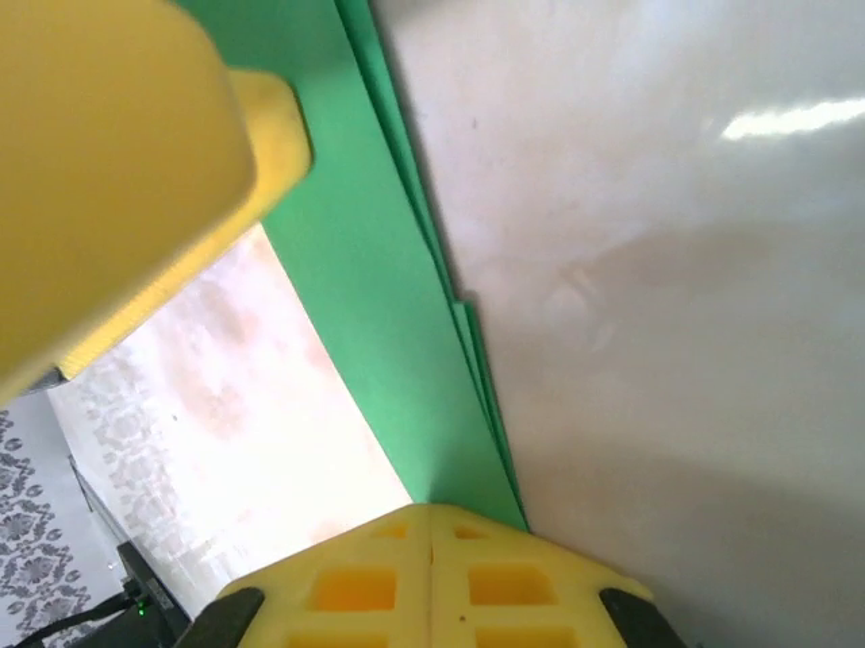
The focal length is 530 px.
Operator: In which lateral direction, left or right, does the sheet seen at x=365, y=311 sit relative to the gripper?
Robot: left
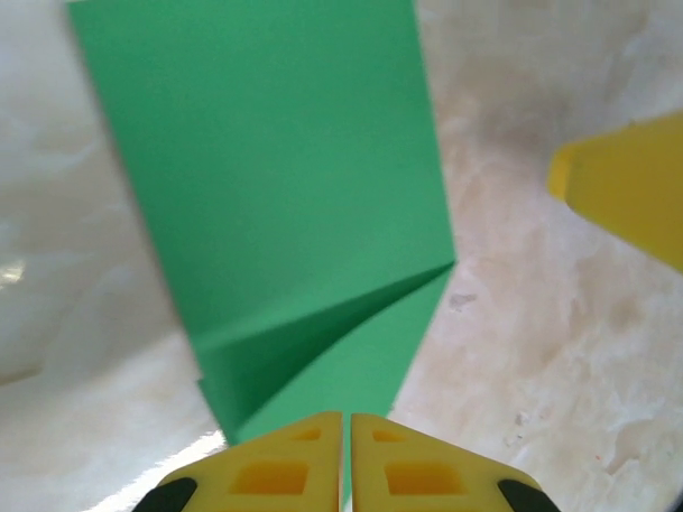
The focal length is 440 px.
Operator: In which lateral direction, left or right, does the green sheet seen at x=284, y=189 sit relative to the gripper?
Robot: left
